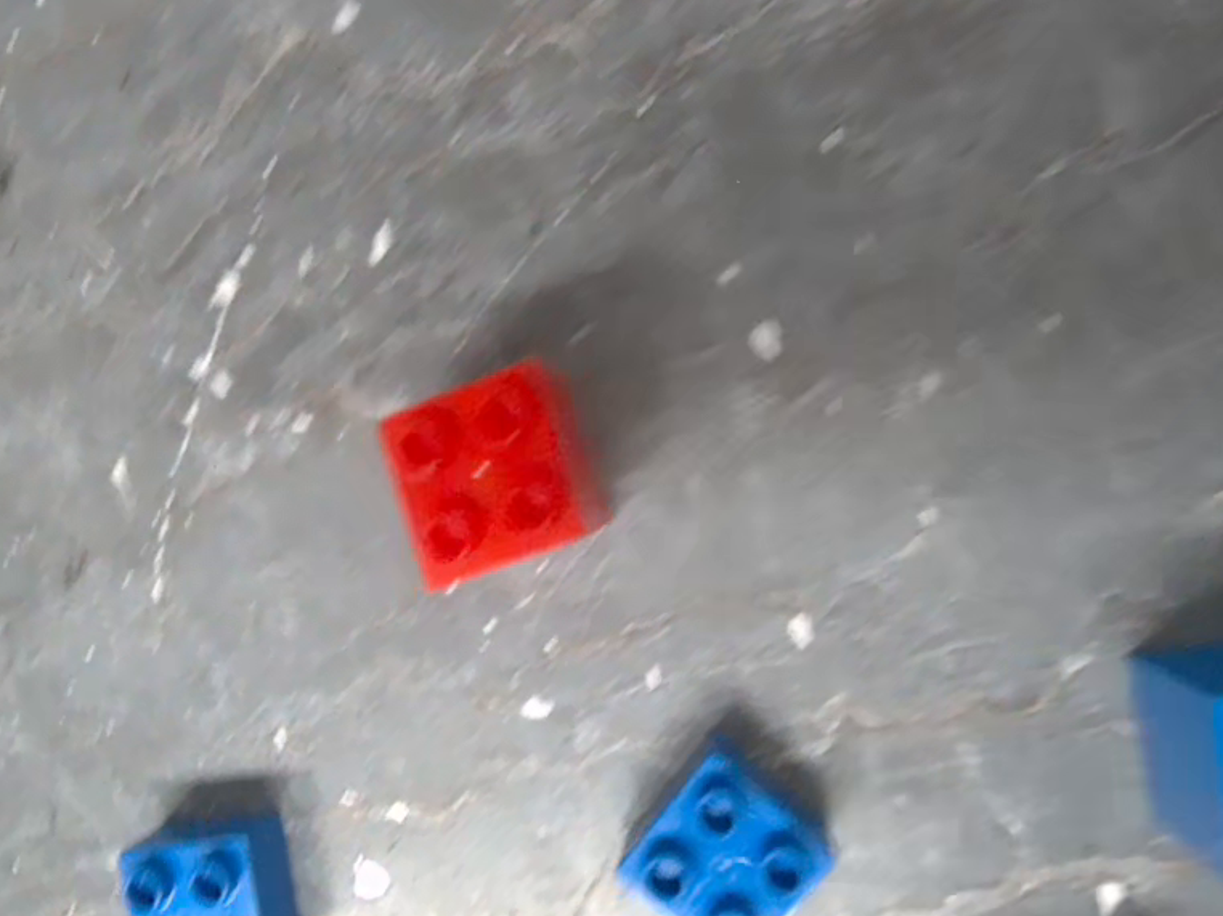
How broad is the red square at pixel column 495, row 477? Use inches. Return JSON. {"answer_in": 1.3}
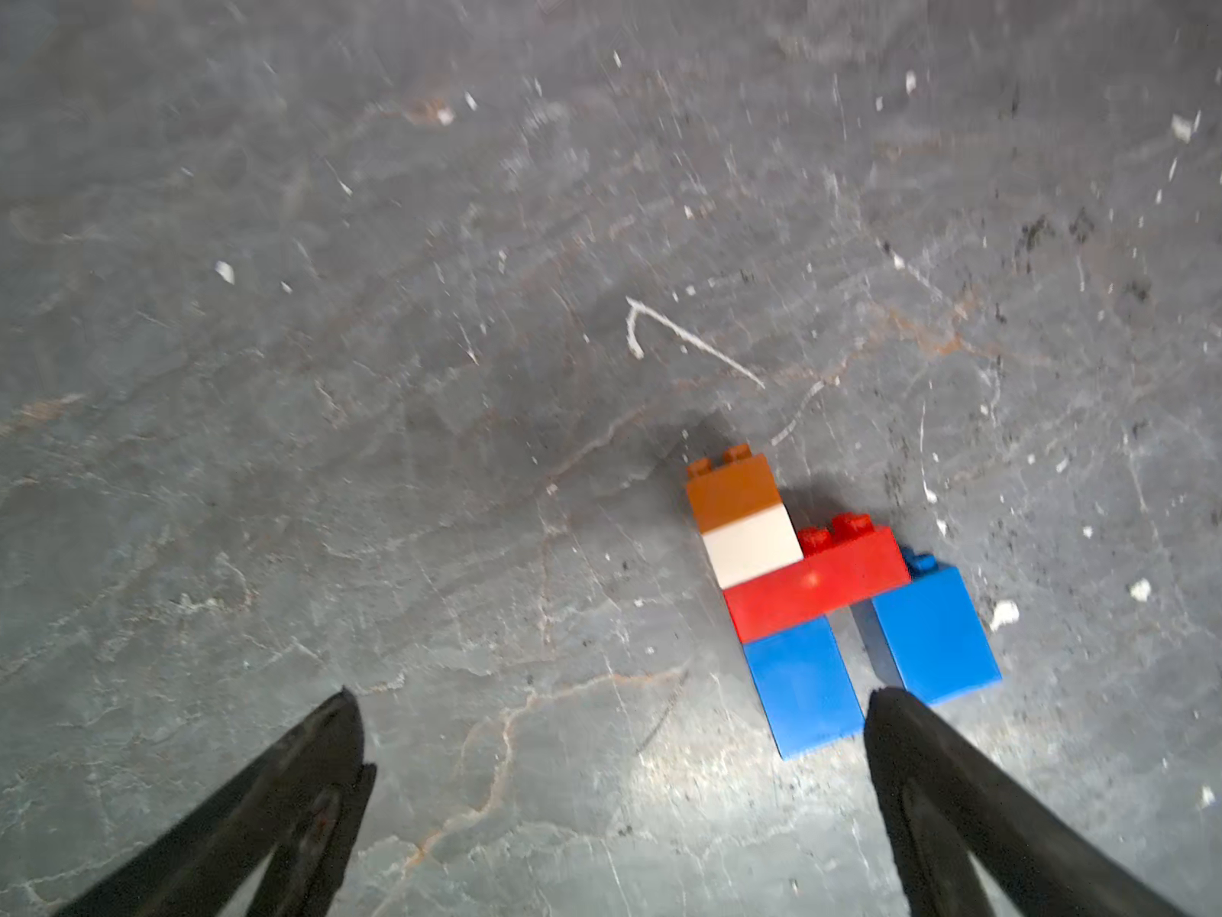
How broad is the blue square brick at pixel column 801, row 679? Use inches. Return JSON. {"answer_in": 1.2}
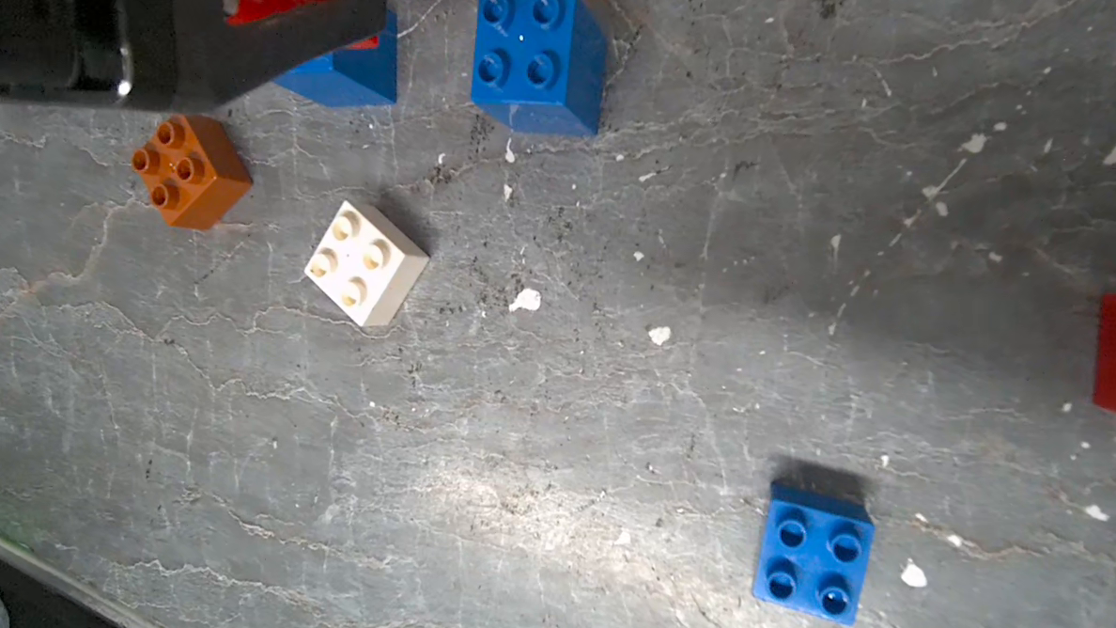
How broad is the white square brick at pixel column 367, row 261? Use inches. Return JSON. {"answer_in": 1.4}
